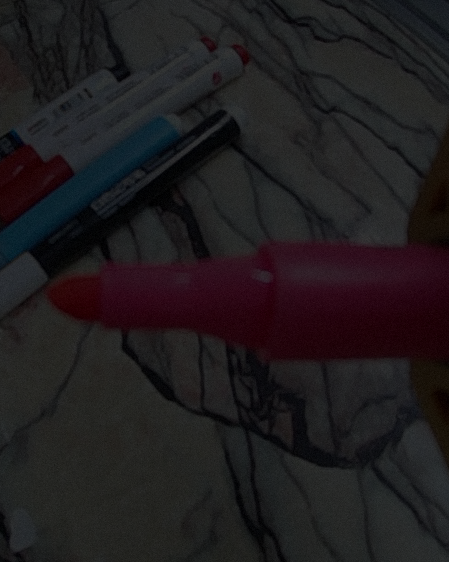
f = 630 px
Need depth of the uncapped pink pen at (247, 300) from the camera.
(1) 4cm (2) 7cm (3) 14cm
(2)
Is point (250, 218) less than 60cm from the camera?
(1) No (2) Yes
(2)
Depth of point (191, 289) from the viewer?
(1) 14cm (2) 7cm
(2)
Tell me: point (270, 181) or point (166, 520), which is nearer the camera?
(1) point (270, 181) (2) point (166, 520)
(2)
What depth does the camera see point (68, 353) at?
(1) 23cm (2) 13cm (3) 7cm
(1)
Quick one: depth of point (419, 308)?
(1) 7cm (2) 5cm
(1)
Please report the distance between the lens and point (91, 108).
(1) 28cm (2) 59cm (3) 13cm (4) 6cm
(1)
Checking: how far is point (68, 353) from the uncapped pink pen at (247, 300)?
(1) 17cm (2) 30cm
(1)
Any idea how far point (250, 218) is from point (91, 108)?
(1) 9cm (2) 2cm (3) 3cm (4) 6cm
(1)
